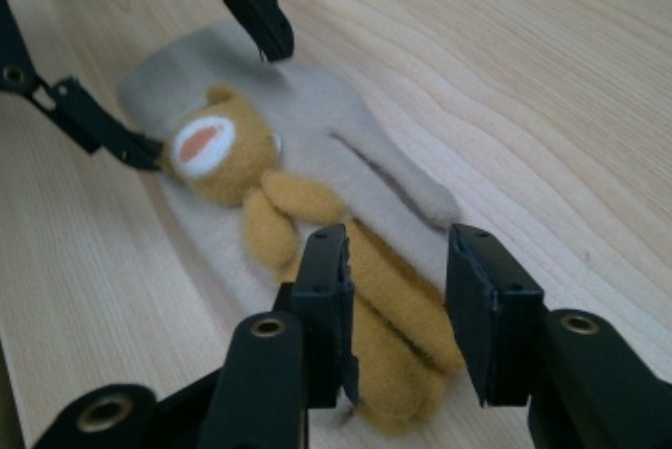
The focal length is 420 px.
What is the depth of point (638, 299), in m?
0.16
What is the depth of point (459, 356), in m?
0.14
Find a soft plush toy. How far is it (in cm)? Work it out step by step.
Location: (283, 155)
Edges: (232, 291), (390, 141)
Apparent size = √((390 − 232)² + (291 − 141)²) = 218 px
Actual size ≈ 8.2 cm
Depth = focal length × actual size ÷ apparent size = 420 × 8.2 ÷ 218 = 15.8 cm
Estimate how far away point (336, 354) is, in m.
0.07
